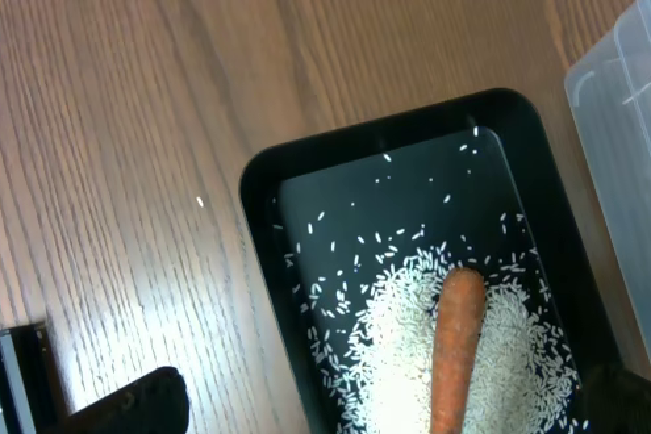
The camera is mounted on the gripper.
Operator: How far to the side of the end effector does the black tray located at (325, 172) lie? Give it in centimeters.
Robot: left: 3.8
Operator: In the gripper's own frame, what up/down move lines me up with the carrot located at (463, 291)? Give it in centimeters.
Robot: down: 7.1
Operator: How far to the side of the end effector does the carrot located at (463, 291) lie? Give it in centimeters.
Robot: right: 4.9
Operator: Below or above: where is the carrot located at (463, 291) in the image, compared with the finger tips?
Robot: Above.
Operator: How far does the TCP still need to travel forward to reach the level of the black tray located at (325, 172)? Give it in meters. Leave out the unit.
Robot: 0.200
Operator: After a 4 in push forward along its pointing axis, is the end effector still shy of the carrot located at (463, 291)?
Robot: Yes.
